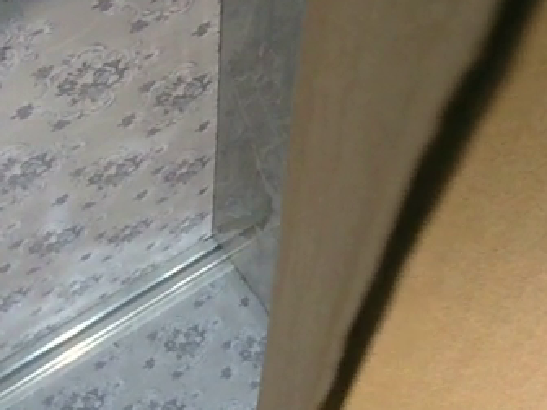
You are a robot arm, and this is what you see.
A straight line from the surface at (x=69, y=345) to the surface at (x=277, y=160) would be 0.365 meters long.
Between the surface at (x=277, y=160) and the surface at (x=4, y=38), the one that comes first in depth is the surface at (x=4, y=38).
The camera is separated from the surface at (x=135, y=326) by 0.728 meters.
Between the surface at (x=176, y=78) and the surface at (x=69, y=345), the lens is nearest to the surface at (x=176, y=78).
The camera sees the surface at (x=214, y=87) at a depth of 0.501 meters.
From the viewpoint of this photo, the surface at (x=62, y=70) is 0.387 meters away.
